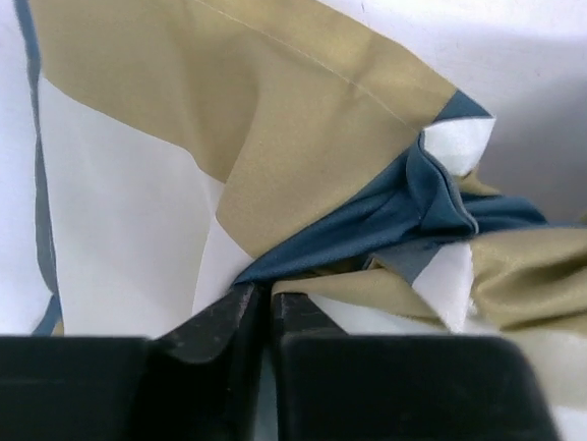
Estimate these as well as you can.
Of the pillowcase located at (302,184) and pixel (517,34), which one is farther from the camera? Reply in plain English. Comparing how far pixel (517,34) and the pillowcase located at (302,184) are from the camera, the farther is pixel (517,34).
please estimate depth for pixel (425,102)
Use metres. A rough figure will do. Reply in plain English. Pixel (425,102) is at a depth of 0.17 m.
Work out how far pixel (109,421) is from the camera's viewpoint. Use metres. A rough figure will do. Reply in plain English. From where the picture was taken, pixel (109,421) is about 0.03 m away.
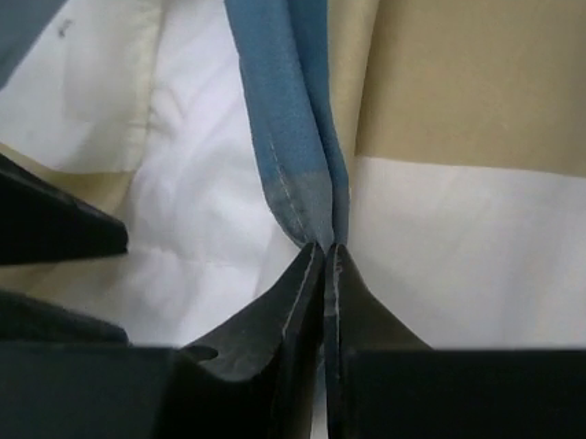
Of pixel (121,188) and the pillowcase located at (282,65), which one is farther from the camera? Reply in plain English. Comparing how far the pillowcase located at (282,65) and pixel (121,188) are from the camera, the farther is pixel (121,188).
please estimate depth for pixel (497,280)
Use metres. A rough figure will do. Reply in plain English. Pixel (497,280) is at a depth of 0.18 m.
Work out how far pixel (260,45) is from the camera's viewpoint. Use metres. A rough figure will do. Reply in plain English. From where the picture was taken, pixel (260,45) is about 0.20 m away.
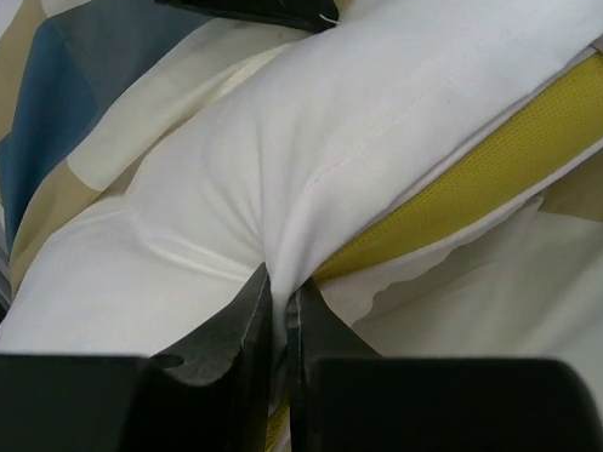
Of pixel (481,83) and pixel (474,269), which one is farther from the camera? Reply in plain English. Comparing how far pixel (474,269) and pixel (481,83) are from the camera, the farther is pixel (474,269).
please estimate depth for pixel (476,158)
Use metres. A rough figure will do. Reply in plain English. Pixel (476,158) is at a depth of 0.13 m.
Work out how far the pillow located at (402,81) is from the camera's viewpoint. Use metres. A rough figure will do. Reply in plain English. From where the picture was taken, the pillow located at (402,81) is about 0.13 m away.
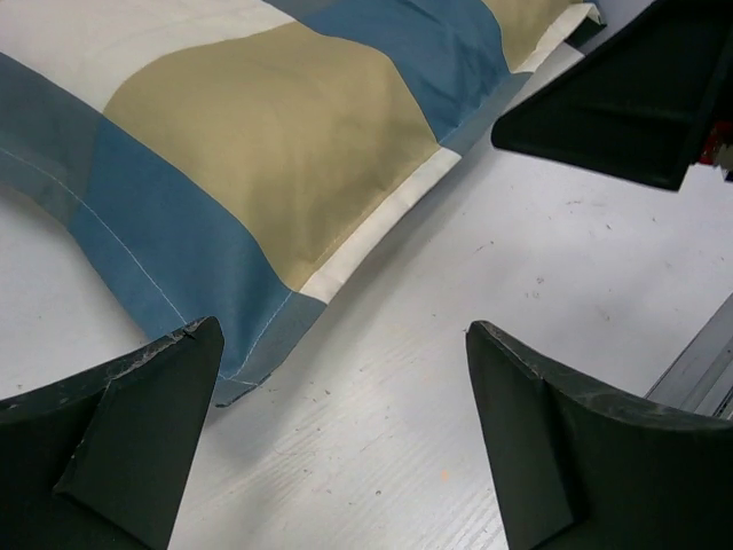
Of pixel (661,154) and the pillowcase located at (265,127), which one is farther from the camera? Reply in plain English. Comparing how far the pillowcase located at (265,127) and pixel (661,154) are from the camera, the farther is the pillowcase located at (265,127).
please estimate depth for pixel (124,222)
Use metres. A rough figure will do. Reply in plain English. Pixel (124,222) is at a depth of 0.27 m.
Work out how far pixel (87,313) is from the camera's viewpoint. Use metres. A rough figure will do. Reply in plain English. From where the picture was taken, pixel (87,313) is about 0.29 m away.
